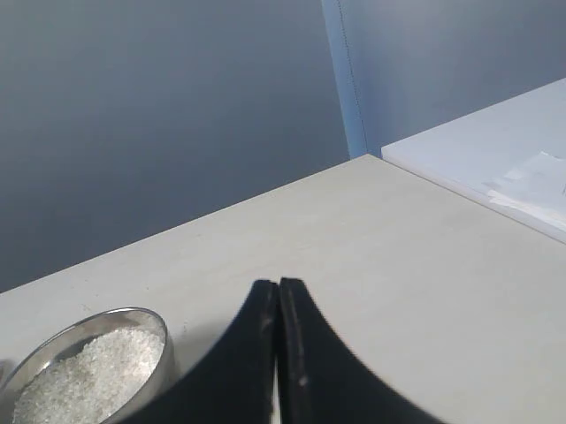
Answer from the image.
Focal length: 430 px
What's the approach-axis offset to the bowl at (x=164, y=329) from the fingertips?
7.6in

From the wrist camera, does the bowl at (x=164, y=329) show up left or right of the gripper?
Left

